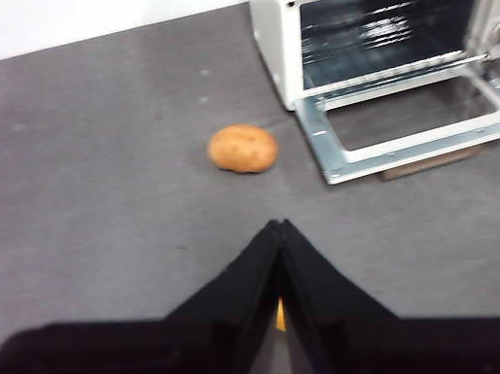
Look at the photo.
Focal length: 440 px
Length of the potato located at (x=243, y=150) (longest side)?
Answer: 9.6cm
4cm wide hole, the potato located at (x=243, y=150) pass or not
Answer: Nope
